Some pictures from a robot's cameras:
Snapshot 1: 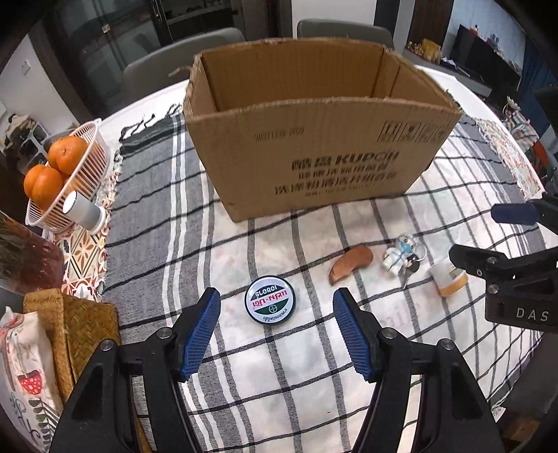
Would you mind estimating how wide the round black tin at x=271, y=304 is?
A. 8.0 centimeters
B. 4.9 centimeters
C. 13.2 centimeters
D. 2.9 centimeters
B
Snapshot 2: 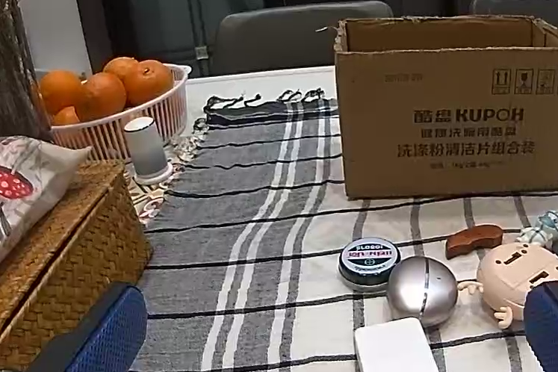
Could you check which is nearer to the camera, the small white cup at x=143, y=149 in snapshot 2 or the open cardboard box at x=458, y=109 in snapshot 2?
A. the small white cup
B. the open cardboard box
B
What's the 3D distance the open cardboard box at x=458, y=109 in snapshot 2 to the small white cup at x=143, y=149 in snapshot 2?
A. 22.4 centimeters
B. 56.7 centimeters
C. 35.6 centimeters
C
